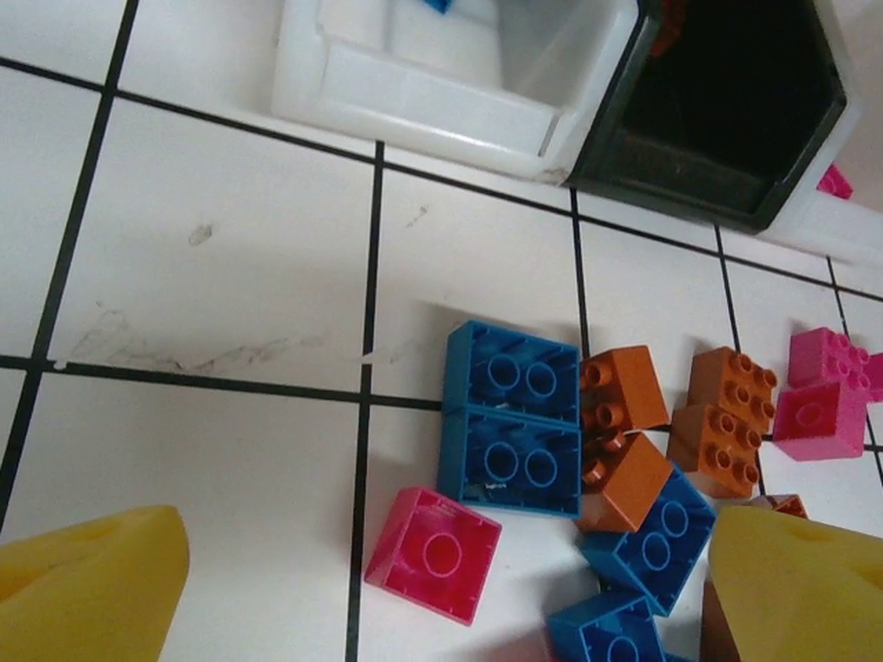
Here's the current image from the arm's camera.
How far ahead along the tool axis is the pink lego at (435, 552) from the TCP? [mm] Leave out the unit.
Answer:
53
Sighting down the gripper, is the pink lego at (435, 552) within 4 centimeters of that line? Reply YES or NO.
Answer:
NO.
